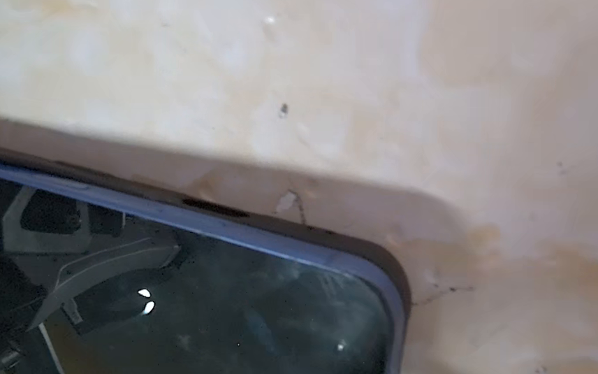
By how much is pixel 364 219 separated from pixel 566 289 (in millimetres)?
48

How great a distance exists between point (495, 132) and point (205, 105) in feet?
0.234

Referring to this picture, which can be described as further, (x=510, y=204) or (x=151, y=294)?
(x=151, y=294)

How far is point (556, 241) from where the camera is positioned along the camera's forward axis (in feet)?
0.309

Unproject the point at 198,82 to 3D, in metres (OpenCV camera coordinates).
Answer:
(-0.024, -0.024, 0.125)

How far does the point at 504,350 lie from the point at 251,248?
6.3 cm

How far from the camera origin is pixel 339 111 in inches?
4.37

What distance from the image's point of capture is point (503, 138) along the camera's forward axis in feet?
0.317

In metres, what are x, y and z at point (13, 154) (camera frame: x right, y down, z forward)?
(-0.082, -0.008, 0.150)

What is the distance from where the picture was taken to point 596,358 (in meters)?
0.093

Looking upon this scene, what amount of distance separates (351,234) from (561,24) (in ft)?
0.201

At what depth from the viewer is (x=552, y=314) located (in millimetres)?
96

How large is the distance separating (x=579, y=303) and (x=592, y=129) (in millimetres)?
35

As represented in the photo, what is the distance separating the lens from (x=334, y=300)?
0.102 meters

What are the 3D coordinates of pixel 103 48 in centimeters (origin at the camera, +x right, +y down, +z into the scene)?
(-5.0, -3.4, 13.6)

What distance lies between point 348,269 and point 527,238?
40mm

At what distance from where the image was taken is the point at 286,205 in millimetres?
120

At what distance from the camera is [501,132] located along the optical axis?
0.317ft

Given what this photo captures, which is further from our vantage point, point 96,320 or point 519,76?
point 96,320

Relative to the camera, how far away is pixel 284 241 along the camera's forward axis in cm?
10.7

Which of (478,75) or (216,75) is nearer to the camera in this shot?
(478,75)
